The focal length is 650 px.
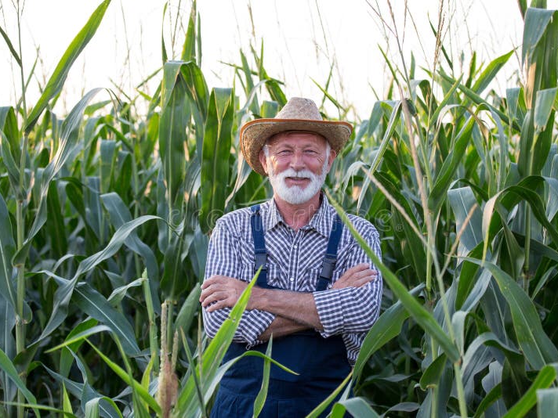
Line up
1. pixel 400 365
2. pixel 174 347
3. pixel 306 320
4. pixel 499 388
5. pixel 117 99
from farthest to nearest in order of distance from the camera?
pixel 400 365, pixel 117 99, pixel 306 320, pixel 499 388, pixel 174 347

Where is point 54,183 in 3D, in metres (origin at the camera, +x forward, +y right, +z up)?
(2.96, -1.02, 0.12)

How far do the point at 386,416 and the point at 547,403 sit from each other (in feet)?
5.49

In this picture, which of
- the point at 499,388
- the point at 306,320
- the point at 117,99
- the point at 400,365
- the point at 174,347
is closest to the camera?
the point at 174,347

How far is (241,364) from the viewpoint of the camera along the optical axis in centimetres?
209

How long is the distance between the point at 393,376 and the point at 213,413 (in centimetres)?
78

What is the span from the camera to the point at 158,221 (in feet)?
8.74

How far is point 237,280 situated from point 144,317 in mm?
1051

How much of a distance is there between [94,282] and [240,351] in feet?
4.16

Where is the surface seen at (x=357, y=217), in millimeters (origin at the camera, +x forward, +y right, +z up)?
(2265, 275, -29)

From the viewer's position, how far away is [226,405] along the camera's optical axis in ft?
6.91

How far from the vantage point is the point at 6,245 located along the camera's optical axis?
2224 millimetres

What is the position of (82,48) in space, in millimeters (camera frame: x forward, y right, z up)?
(2133, -642, 524)

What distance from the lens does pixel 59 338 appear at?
3.10 meters

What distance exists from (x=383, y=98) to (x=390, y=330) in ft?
5.79

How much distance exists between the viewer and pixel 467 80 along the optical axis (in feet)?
7.78

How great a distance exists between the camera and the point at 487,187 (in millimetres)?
2874

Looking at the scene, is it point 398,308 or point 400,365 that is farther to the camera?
point 400,365

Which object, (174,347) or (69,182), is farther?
(69,182)

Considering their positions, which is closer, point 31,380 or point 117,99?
point 117,99

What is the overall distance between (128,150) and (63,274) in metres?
0.76

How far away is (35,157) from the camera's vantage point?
10.3ft

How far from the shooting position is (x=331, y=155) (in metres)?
2.46
